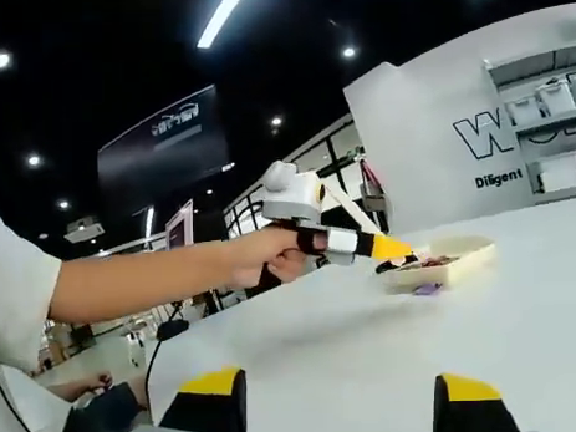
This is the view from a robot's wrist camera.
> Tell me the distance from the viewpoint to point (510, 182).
Around 1832 mm.
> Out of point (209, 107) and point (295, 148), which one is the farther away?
Point (295, 148).
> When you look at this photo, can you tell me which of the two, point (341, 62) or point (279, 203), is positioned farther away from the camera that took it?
Point (341, 62).
